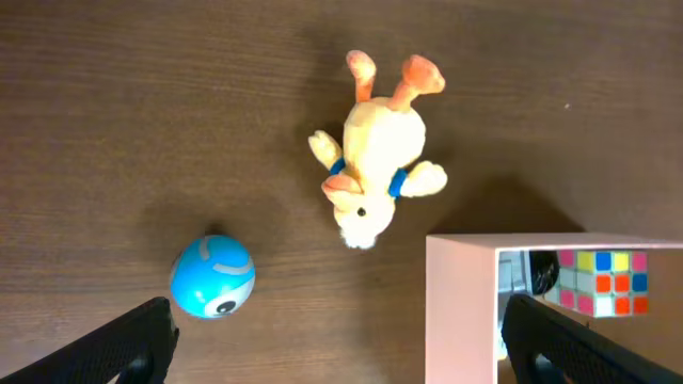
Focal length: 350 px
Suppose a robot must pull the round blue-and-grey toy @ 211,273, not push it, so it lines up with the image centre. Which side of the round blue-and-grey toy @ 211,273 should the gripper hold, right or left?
Right.

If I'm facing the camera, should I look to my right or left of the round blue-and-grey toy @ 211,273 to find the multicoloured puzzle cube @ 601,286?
Left.

